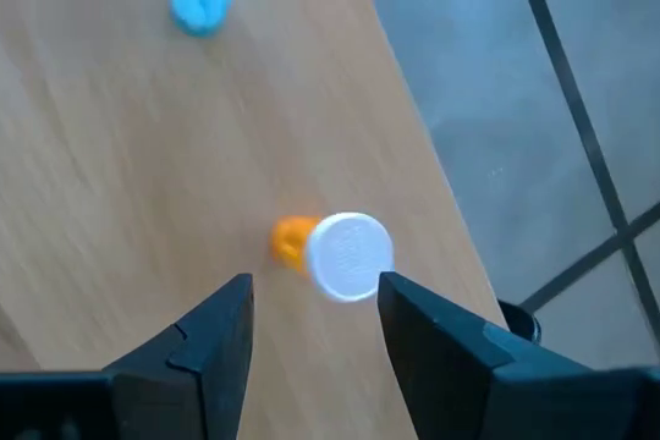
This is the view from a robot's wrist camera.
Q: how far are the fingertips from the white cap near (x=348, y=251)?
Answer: Approximately 1.4 centimetres.
